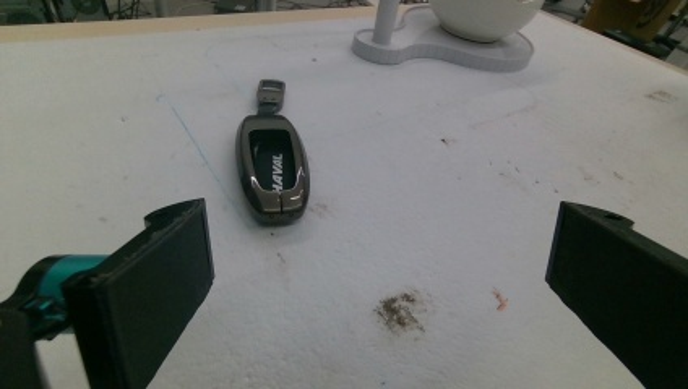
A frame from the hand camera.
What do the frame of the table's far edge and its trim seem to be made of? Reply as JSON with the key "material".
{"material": "wood"}
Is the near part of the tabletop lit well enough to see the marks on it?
Yes, it's lit well enough.
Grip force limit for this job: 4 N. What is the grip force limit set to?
4 N
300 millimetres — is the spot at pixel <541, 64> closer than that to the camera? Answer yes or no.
no
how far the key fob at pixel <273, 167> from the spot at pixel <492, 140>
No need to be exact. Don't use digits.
one hundred ninety-two millimetres
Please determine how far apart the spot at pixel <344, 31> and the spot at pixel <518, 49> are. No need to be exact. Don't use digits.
two hundred twenty-three millimetres
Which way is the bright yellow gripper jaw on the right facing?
The right jaw is black, not yellow; it faces left.
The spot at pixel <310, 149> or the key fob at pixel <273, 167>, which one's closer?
the key fob at pixel <273, 167>
